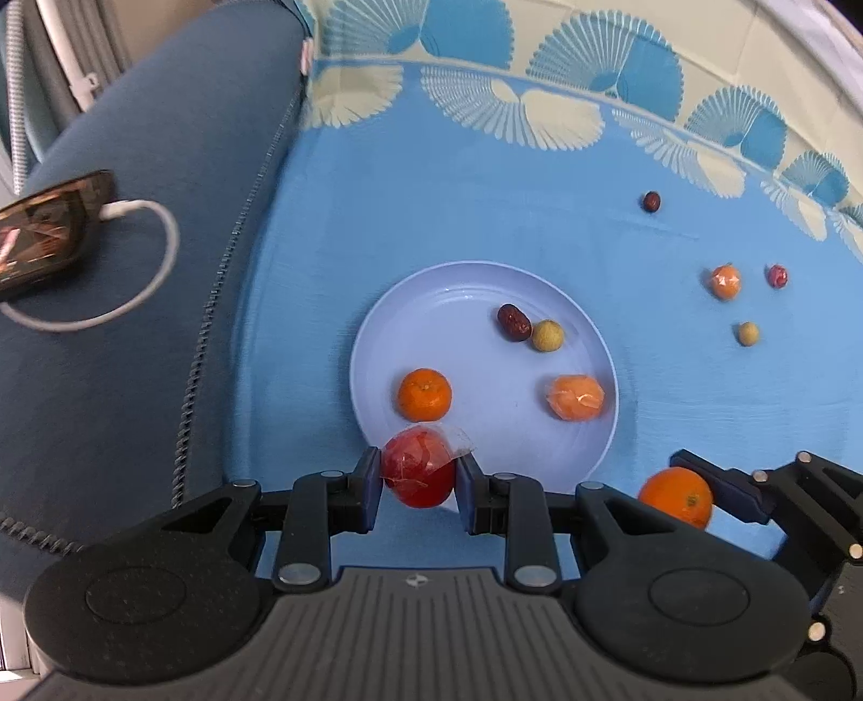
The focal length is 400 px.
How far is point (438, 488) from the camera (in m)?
0.129
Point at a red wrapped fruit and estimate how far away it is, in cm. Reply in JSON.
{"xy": [418, 472], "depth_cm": 12.8}
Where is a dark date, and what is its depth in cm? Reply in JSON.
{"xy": [651, 201], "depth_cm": 39.3}
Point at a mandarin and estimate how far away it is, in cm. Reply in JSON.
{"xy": [425, 394], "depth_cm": 26.1}
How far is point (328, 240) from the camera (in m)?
0.342
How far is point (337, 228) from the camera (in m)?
0.349
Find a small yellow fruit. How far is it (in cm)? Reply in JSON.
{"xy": [748, 333], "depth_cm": 32.4}
